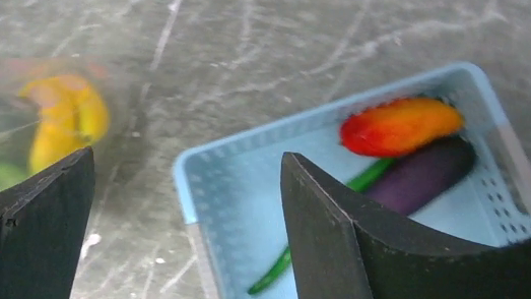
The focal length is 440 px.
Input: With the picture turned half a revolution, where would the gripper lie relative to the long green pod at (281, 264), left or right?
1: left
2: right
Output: 2
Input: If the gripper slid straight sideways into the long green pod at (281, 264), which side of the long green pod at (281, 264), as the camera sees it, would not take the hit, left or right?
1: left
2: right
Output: 2
